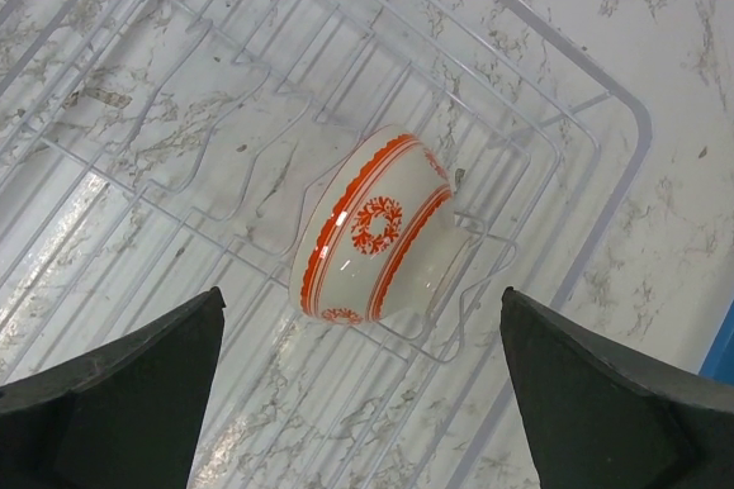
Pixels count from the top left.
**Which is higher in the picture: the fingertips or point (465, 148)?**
point (465, 148)

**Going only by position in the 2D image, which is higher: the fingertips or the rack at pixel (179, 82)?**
the rack at pixel (179, 82)

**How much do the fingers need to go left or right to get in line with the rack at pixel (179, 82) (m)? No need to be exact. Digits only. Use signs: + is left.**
0.12

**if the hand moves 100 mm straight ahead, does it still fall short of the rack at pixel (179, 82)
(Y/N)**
Y

